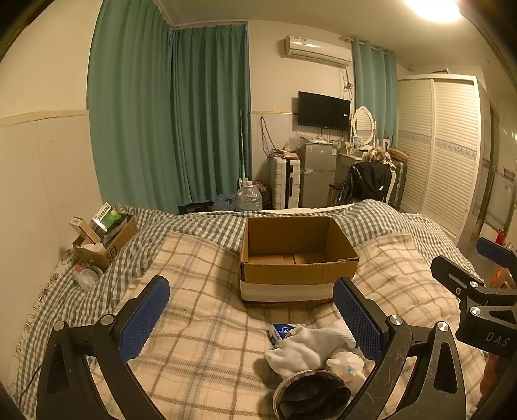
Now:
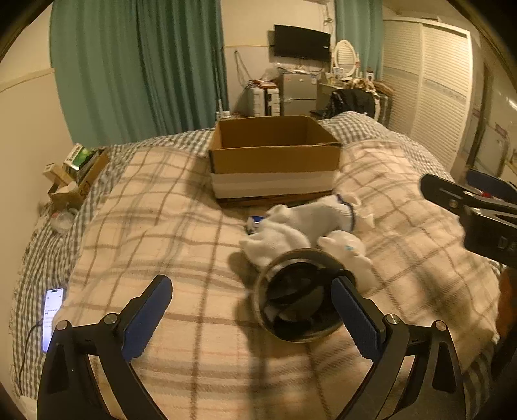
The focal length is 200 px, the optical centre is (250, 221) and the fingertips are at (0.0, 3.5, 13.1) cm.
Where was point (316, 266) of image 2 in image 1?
[323, 377]
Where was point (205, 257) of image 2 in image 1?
[234, 362]
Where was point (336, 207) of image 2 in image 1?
[345, 335]
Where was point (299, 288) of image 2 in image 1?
[309, 395]
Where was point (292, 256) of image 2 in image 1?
[306, 372]
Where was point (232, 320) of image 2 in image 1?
[255, 413]
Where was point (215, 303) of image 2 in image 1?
[243, 400]
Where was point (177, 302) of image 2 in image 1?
[213, 399]
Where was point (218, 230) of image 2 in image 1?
[245, 337]
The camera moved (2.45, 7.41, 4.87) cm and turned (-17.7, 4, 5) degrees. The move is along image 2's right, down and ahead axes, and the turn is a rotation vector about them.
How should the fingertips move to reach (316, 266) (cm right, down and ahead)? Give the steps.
In image 1: (323, 377)
Lens distortion: too large to triangulate
Depth ≈ 12.7 cm
Right of the camera ≈ 4.4 cm
Down from the camera ≈ 3.1 cm
Offset = (right, down, depth) - fingertips = (4.4, 3.1, 12.7) - (0.0, 3.5, 13.1) = (4.4, -0.4, -0.4) cm
If I closed now, would that point be between the fingertips? maybe
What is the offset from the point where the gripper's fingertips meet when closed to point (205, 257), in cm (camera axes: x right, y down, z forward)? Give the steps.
In image 1: (234, 362)
Lens distortion: too large to triangulate
Depth ≈ 20.5 cm
Right of the camera ≈ -4.8 cm
Down from the camera ≈ 3.8 cm
Offset = (right, down, depth) - fingertips = (-4.8, 3.8, 20.5) - (0.0, 3.5, 13.1) = (-4.8, 0.3, 7.4) cm
If I closed now, would that point be between the fingertips? no
